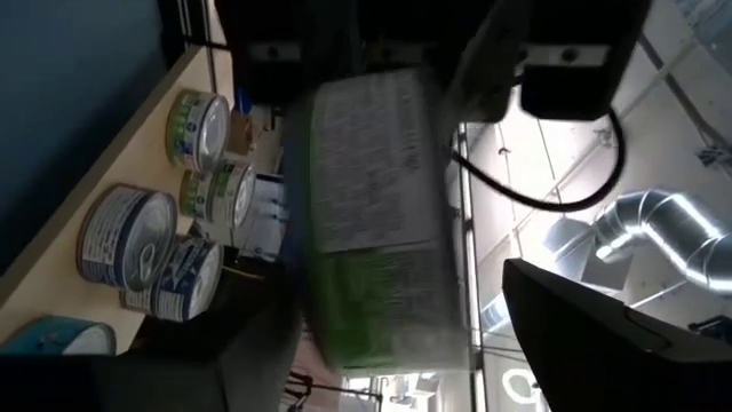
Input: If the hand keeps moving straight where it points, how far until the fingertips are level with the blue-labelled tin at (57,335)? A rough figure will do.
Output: Approx. 9cm.
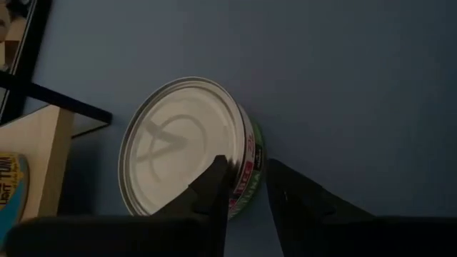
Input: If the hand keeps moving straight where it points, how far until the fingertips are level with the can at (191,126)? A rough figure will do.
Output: Approx. 2cm.
